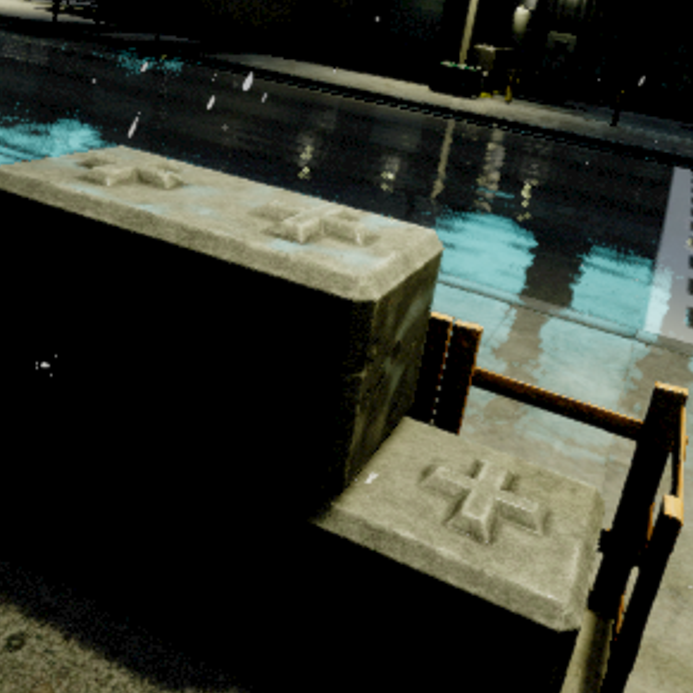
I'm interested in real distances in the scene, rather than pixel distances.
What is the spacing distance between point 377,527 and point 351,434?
0.40 metres

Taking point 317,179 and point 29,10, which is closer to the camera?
point 317,179

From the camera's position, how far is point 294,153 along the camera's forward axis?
48.1 feet

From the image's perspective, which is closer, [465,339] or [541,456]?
[465,339]

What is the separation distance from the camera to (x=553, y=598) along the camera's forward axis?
2.99 metres

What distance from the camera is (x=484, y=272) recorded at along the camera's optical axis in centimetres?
978

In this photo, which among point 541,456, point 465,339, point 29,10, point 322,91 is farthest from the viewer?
point 29,10

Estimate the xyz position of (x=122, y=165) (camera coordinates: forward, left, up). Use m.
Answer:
(3.57, 1.08, 0.89)

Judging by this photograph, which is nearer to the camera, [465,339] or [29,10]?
[465,339]

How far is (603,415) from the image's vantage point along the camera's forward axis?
12.7ft

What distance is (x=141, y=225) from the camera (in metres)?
3.14

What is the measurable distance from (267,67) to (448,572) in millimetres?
25520

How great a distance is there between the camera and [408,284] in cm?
320

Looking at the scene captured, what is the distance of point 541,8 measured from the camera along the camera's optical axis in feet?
127

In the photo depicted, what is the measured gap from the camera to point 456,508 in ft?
11.0

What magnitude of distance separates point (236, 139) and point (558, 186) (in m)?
6.76

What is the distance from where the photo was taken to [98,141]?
13.1 metres

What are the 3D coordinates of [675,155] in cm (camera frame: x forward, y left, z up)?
(2097, -931, 552)

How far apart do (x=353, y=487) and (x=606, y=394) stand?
380cm

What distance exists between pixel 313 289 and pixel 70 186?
1.28m

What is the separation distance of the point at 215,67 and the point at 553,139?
1183 cm

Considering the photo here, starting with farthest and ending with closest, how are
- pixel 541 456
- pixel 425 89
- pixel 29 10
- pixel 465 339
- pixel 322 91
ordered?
pixel 29 10, pixel 425 89, pixel 322 91, pixel 541 456, pixel 465 339

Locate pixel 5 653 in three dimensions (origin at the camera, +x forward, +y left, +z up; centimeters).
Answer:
(361, 150, -131)
